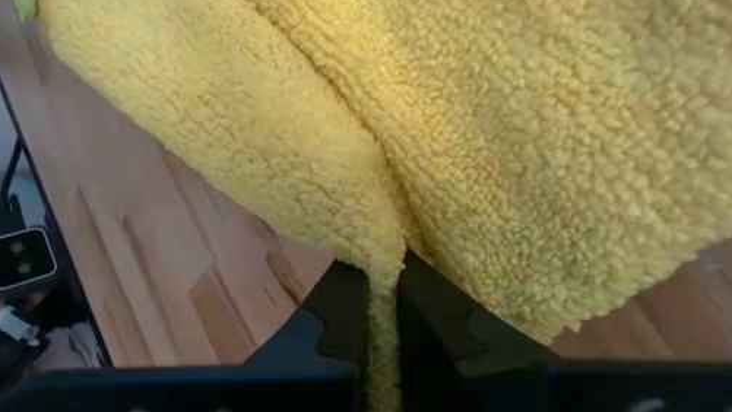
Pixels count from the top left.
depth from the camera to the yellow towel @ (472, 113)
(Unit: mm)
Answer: About 98 mm
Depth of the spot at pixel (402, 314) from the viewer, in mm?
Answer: About 82 mm
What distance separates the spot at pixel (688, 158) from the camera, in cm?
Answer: About 7.8 cm
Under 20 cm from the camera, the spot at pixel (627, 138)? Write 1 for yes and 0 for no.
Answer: 1
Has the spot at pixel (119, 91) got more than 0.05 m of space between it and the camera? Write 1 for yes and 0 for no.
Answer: 1
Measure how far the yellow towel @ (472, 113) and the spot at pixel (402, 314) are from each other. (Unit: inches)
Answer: About 1.7 in
